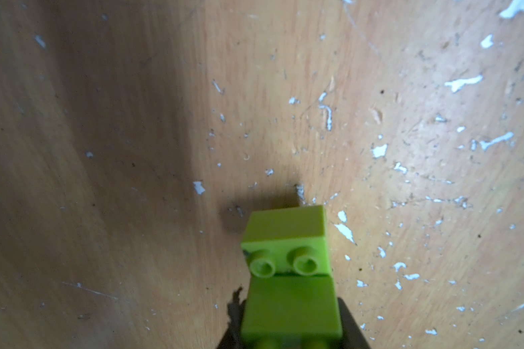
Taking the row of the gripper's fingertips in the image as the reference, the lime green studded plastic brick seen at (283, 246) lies above it.
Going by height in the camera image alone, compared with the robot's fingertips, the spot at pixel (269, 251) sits higher.
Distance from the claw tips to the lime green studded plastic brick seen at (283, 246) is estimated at 35 mm.
